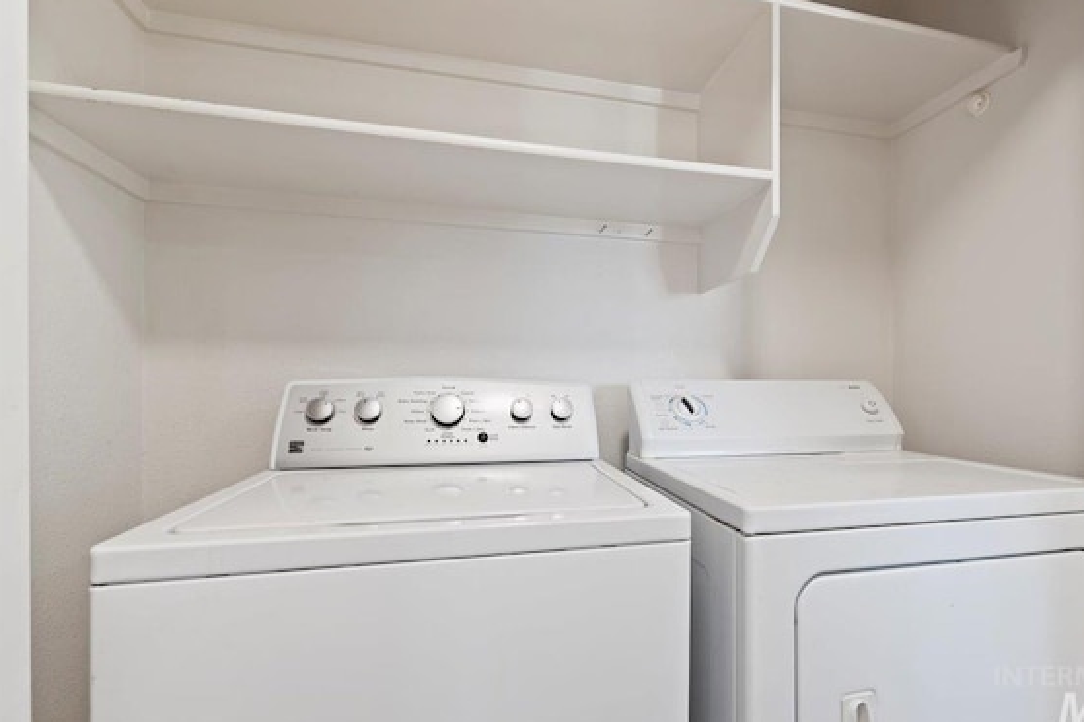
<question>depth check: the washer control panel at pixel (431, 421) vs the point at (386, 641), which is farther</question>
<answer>The washer control panel at pixel (431, 421)</answer>
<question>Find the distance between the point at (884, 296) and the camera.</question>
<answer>5.9 ft</answer>
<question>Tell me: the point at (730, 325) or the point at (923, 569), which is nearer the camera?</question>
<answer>The point at (923, 569)</answer>
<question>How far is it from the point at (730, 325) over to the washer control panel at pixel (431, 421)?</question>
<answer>2.5 ft</answer>
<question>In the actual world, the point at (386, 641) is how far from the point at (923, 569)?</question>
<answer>2.4 ft</answer>
